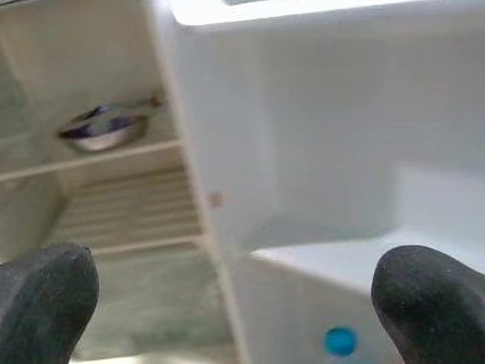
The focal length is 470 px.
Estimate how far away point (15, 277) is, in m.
0.074
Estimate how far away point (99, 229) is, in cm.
80.2
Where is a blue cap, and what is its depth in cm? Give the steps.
Pixel: (339, 339)
Edge pixels: (324, 341), (356, 341)
Span in the image = 356 - 324 = 32 px
True span ≈ 3.2 cm
Distance from the camera = focal length × true span / span in the image = 470 × 3.2 / 32 = 47.0 cm
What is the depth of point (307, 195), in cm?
44.2
